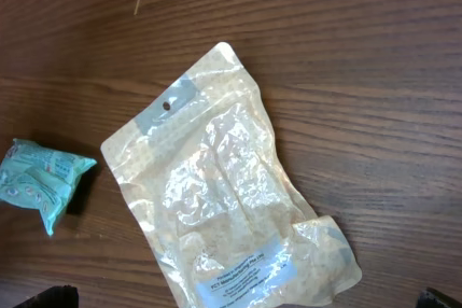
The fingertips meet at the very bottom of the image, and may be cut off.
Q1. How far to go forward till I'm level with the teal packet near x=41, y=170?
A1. 25.6 cm in the pointing direction.

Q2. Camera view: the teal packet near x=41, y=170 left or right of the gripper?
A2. Pretty sure it's left.

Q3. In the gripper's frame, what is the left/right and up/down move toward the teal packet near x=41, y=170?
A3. Shift 20.9 cm to the left and 7.0 cm down.

